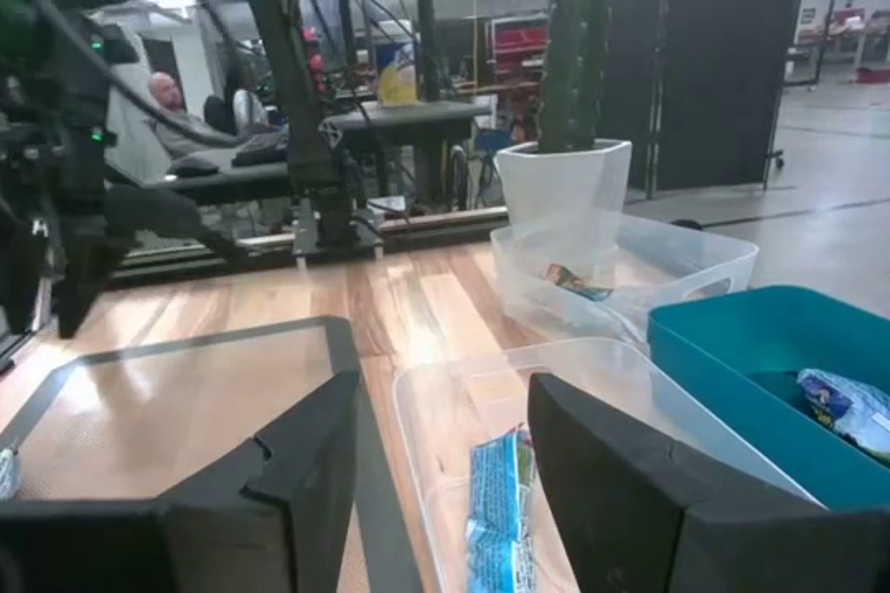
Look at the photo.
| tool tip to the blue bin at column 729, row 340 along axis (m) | 0.263 |
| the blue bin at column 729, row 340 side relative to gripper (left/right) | right |
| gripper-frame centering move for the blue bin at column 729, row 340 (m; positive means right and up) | (0.234, -0.112) |
